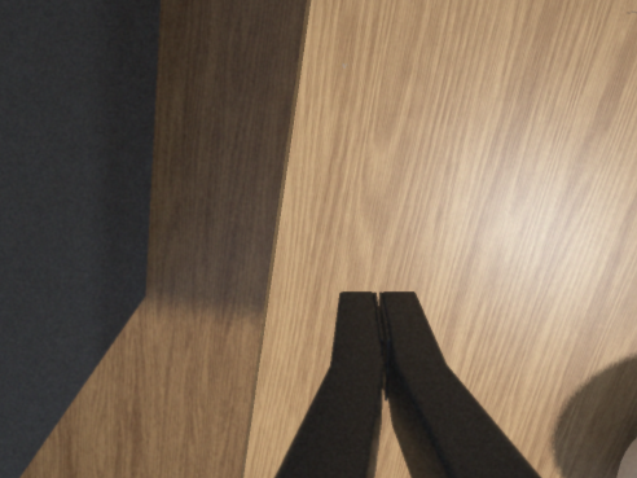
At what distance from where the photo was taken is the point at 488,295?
0.866 feet

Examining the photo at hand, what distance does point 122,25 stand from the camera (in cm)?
64.5

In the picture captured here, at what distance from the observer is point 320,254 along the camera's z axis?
0.839 feet

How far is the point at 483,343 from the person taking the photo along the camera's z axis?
0.28 meters

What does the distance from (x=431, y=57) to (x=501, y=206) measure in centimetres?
8.1

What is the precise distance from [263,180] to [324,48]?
67.2cm

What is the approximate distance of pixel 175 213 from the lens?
907 mm

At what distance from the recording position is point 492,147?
0.23 m

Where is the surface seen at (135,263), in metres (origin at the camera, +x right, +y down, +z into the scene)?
(-0.315, 0.041, 0.872)

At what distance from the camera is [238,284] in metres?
0.96

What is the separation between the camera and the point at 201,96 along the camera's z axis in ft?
2.72

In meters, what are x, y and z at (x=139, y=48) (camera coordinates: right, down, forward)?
(-0.260, -0.276, 0.717)

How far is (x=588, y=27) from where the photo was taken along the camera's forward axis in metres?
0.21

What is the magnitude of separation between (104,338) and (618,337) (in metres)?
0.71

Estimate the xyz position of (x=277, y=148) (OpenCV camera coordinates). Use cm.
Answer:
(-7.1, -15.8, 86.0)
